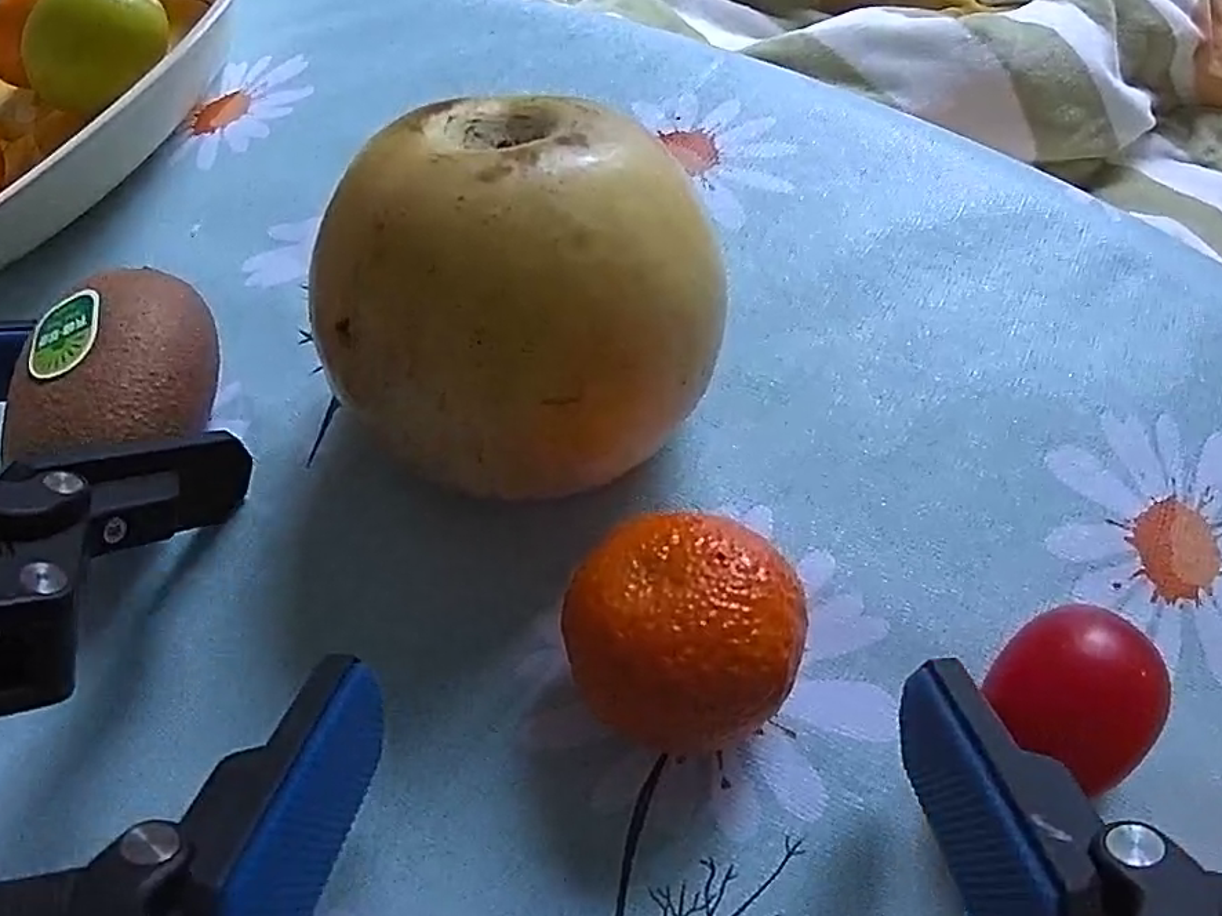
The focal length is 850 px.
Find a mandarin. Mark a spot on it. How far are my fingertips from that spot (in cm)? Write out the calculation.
Where the fingertips would meet: at (642, 688), depth ≈ 12.9 cm
Mandarin: at (684, 631), depth ≈ 11.2 cm
Forward = object depth - fingertip depth = 11.2 - 12.9 = -1.7 cm
Right of the fingertips ≈ 0.6 cm
Down from the fingertips ≈ -1.3 cm
Straight-line distance = √(forward² + right² + down²) = √((-1.7)² + 0.6² + (-1.3)²) = 2.2 cm
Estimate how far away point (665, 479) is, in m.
0.157
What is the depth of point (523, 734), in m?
0.134
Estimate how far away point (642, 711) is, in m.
0.116
